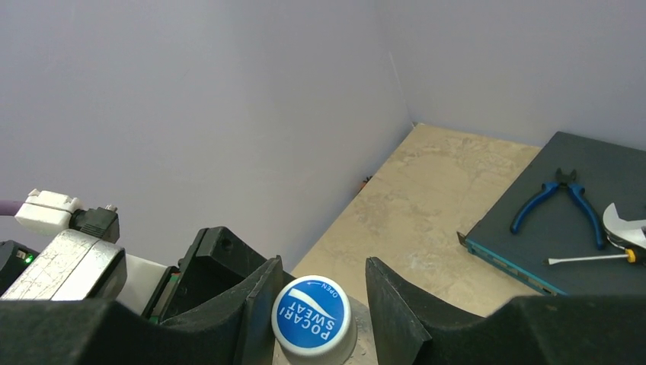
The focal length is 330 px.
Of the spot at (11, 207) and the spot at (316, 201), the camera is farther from the spot at (316, 201).
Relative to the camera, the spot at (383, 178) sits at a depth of 798 mm.
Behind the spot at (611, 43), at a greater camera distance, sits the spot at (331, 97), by 233 mm.
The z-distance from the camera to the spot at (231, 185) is 617 mm.
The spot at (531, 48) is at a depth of 548 mm.
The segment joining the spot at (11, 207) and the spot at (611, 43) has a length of 668 mm.
